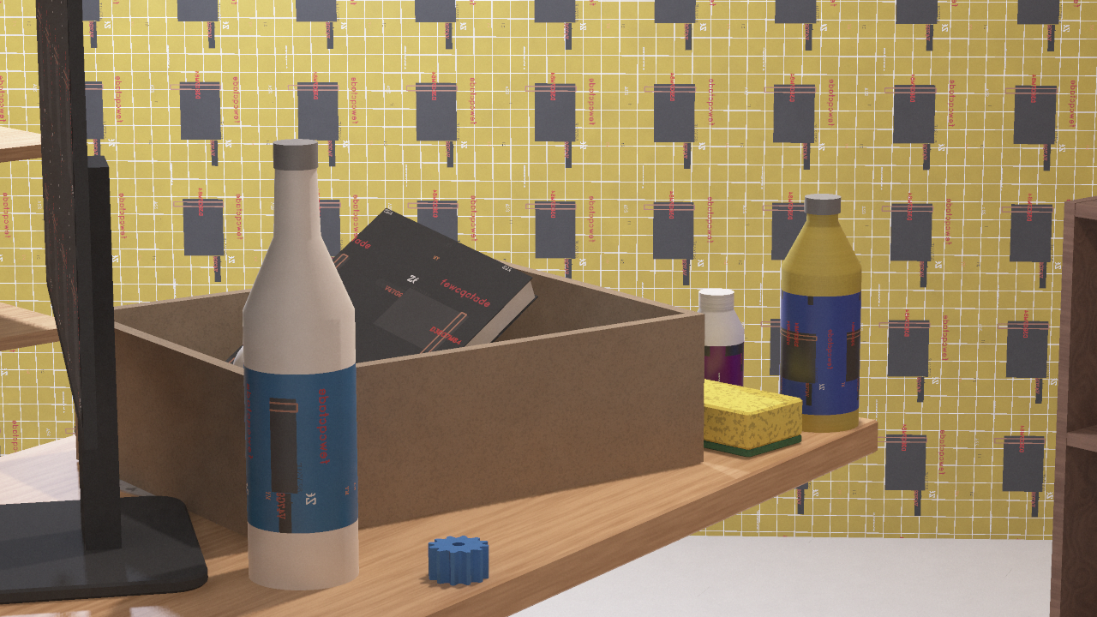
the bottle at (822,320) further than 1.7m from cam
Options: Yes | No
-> Yes
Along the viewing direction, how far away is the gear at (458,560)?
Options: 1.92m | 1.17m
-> 1.92m
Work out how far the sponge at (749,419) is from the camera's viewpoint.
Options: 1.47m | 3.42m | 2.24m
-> 2.24m
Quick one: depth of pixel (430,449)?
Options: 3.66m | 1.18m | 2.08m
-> 2.08m
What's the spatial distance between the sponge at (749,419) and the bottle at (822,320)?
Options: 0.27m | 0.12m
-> 0.12m
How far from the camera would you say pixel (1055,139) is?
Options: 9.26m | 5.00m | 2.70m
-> 5.00m
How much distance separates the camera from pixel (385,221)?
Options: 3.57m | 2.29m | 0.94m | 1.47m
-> 2.29m
